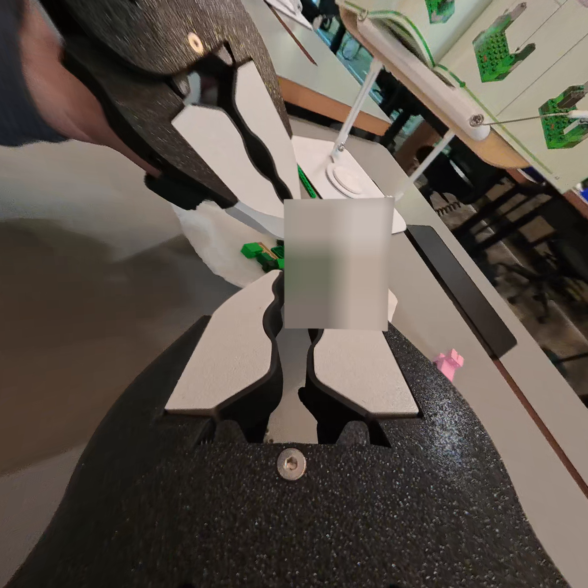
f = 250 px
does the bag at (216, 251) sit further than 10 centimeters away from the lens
yes

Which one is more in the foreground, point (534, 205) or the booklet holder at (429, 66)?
the booklet holder at (429, 66)

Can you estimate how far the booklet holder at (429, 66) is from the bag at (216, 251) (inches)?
12.5 inches

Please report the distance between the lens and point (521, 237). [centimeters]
310.8 centimeters

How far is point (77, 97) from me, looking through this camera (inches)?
4.1 inches

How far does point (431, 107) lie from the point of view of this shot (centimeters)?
29.4 centimeters

